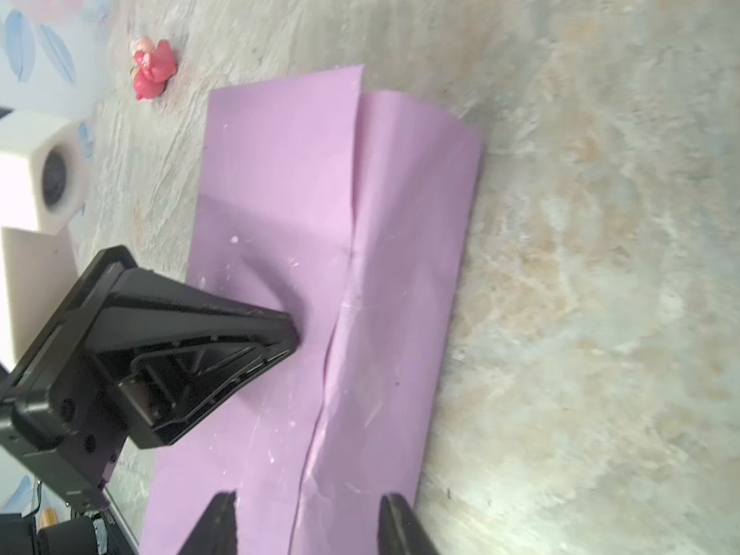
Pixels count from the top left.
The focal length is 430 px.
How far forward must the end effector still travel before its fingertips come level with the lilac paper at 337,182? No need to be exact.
99 mm
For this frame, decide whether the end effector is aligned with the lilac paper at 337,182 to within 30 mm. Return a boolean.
False
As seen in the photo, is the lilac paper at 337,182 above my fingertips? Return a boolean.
True
